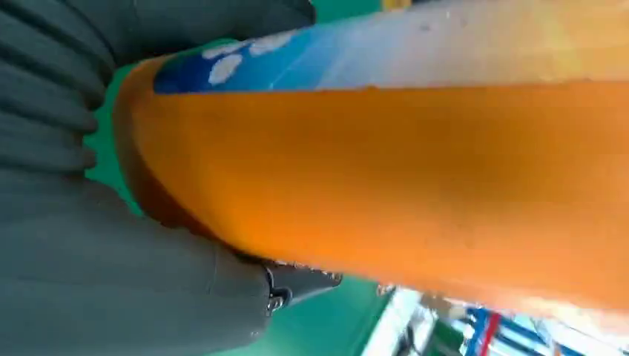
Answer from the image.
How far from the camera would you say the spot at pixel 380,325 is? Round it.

68 cm

